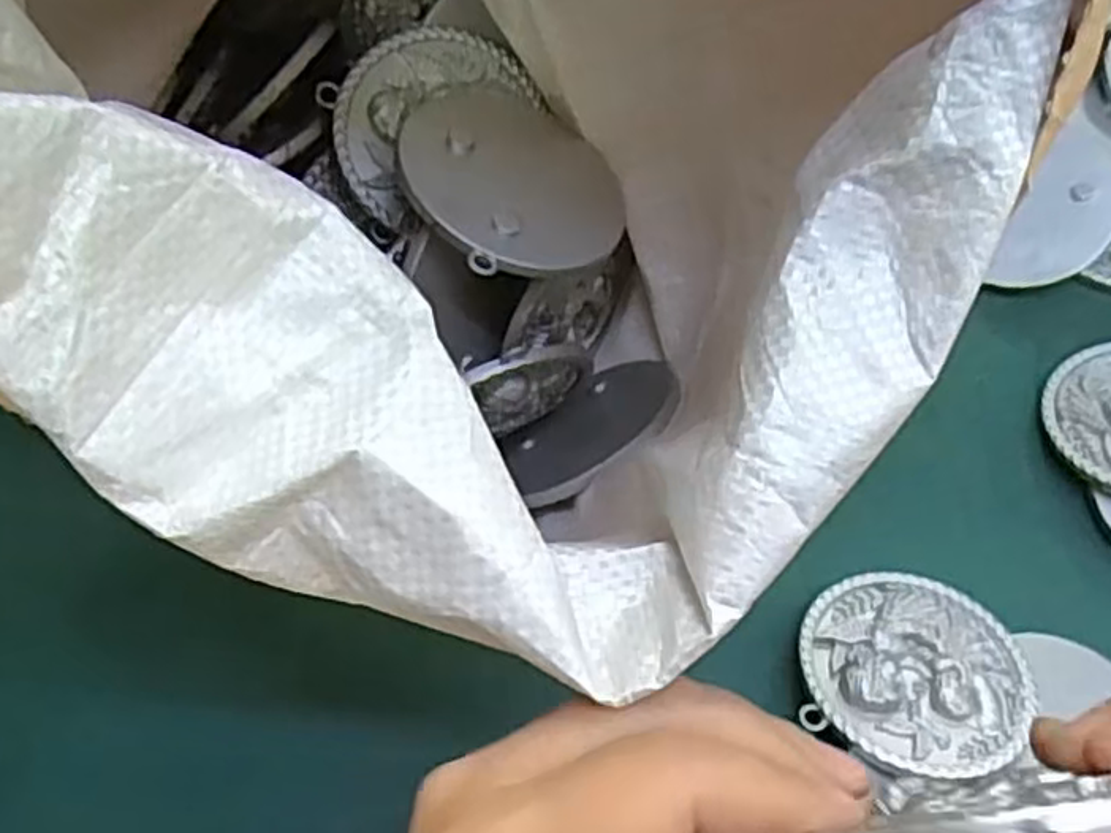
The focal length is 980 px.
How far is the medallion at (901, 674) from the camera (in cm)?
31.9
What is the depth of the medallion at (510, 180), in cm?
31.1
